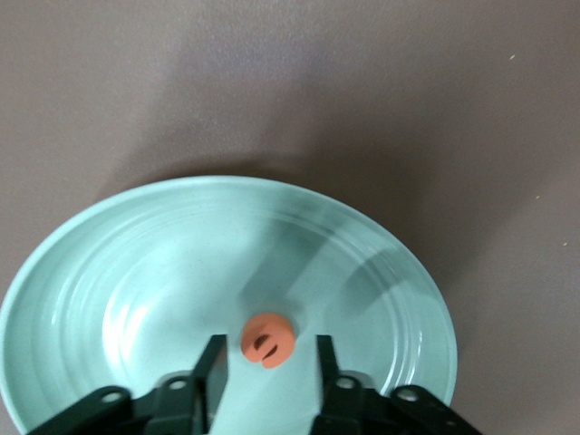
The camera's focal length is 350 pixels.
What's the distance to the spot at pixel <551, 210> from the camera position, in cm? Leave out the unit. 15.5
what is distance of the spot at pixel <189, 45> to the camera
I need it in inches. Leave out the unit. 5.1
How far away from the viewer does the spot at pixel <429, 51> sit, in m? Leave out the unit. 0.132
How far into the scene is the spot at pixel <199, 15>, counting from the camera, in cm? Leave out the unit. 12.6
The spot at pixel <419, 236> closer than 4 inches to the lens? no
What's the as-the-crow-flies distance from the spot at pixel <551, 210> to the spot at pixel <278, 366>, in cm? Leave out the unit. 14.3
